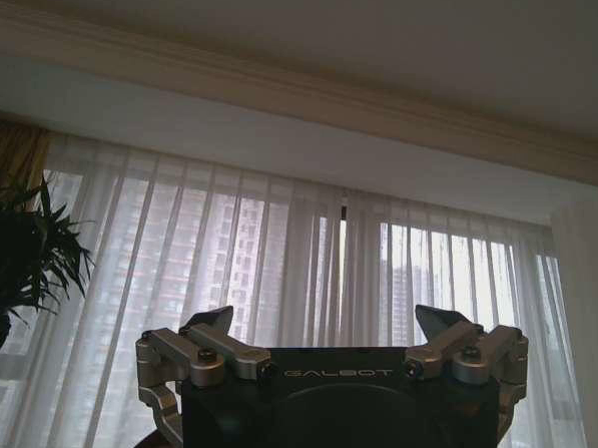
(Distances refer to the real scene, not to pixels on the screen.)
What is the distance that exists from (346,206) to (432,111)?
1010mm

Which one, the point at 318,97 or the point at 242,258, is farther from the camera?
the point at 242,258

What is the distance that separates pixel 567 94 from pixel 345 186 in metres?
1.384

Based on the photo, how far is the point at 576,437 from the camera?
274.6 cm

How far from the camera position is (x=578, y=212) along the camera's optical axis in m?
2.488

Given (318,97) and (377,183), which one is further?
(377,183)

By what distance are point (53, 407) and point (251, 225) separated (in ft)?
4.917

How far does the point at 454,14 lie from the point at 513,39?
313mm

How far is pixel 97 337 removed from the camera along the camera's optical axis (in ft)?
7.388

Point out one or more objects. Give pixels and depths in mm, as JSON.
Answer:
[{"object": "curtains", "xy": [284, 259], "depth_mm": 2668}]

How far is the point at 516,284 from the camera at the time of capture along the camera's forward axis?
3.062m

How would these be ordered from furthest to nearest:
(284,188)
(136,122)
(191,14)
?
(284,188)
(136,122)
(191,14)

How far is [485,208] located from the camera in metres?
2.858

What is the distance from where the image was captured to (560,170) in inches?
90.22

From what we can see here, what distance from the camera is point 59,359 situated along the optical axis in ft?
7.180

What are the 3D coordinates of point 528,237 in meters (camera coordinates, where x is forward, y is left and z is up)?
(3.241, -1.908, -0.108)

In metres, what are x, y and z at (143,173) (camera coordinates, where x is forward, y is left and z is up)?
(2.625, 1.028, 0.332)

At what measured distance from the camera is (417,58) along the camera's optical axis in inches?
72.84
